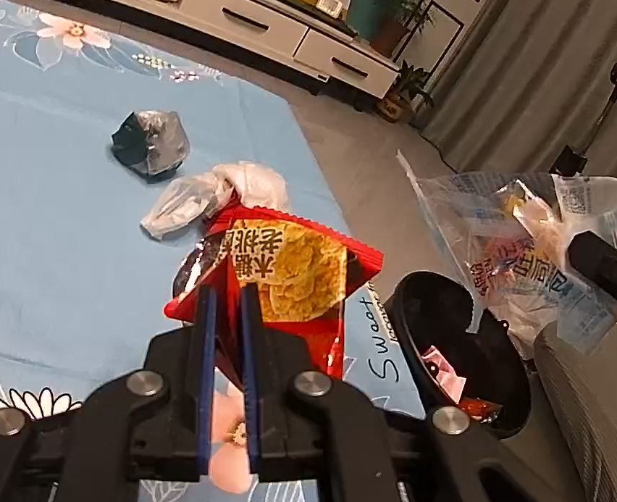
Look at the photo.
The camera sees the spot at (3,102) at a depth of 32 cm.
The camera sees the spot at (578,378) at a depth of 72 cm.
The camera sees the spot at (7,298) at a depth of 22 cm.
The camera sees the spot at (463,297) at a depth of 55 cm.
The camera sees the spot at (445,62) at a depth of 259 cm.
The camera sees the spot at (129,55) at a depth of 52 cm.
